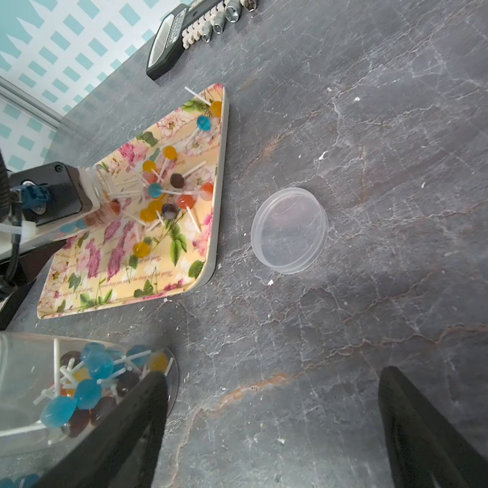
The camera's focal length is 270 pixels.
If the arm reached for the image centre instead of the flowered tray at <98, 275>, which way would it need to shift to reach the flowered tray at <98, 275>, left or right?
left
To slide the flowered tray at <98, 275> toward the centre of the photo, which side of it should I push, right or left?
left
